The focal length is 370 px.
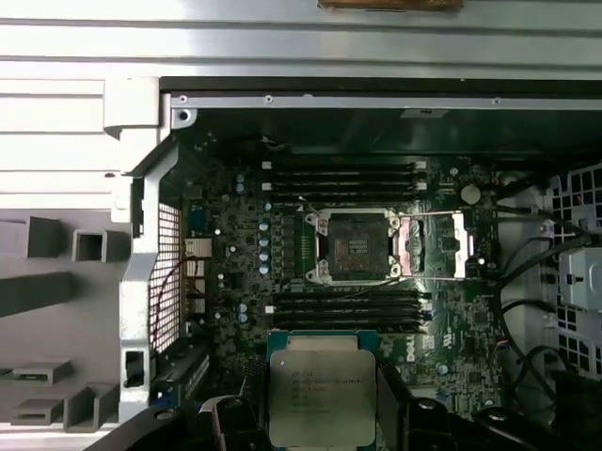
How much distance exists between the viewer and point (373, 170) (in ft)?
1.209

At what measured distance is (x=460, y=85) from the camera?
222 mm

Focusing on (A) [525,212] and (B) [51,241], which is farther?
(A) [525,212]

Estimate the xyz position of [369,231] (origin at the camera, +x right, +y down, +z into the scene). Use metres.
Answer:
(0.068, 0.002, 0.365)

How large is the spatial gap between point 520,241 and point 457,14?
256 millimetres

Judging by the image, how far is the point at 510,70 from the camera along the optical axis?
15.80 inches

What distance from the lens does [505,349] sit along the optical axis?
1.155 feet

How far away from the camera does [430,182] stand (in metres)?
0.373

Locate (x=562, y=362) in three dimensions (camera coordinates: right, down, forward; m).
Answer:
(0.260, 0.131, 0.363)

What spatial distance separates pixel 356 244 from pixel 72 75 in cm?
34.1

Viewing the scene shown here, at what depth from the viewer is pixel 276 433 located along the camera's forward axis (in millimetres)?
147

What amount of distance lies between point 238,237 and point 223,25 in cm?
22.7

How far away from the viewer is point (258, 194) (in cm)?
36.3

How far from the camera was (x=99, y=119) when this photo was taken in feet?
1.259

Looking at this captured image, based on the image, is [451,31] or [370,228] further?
[451,31]

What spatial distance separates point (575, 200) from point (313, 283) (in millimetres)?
263

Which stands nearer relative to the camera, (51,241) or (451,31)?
(51,241)
